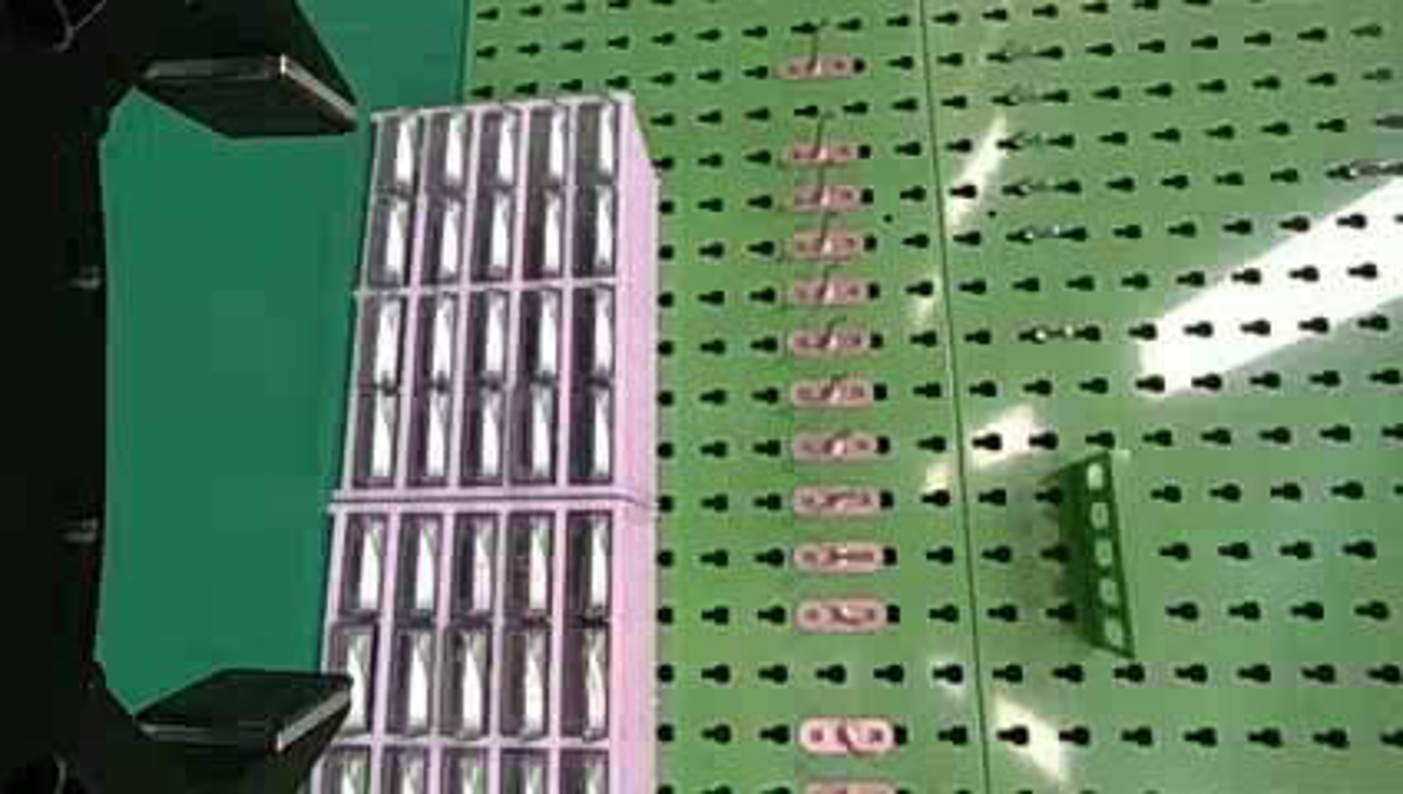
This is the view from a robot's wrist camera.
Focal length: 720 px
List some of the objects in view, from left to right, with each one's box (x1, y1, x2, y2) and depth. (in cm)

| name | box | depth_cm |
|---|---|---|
| green pegboard | [470, 0, 1403, 794] | 67.4 |
| metal hook | [1009, 225, 1085, 245] | 68.3 |
| green metal bracket | [1062, 450, 1135, 658] | 58.7 |

